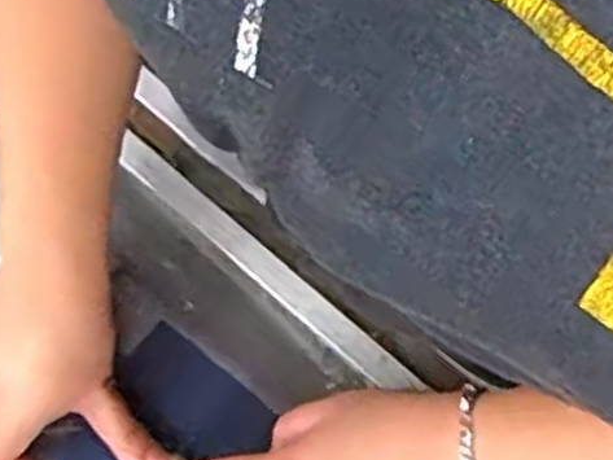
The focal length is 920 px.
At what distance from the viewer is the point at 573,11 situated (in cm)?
17.3

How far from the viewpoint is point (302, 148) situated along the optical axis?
9.28 inches

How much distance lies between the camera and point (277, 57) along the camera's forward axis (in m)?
0.21

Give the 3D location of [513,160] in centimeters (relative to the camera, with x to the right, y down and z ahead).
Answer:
(4.4, -1.5, 19.4)

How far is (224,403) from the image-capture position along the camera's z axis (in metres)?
0.52

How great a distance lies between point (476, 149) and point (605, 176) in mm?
30

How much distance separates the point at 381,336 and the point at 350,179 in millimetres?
260

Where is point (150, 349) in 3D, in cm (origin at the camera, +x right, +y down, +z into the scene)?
(-8.6, 6.5, 52.8)

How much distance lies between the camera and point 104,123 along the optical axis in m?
0.42

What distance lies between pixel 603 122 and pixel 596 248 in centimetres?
2.9

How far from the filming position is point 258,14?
0.21m

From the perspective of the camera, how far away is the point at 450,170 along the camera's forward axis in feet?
0.68

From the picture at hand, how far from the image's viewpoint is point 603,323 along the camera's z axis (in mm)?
203

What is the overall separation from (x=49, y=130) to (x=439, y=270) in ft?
0.79

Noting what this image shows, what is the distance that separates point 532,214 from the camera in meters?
0.20

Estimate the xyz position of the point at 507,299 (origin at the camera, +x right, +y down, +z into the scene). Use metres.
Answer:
(0.049, 0.016, 0.223)
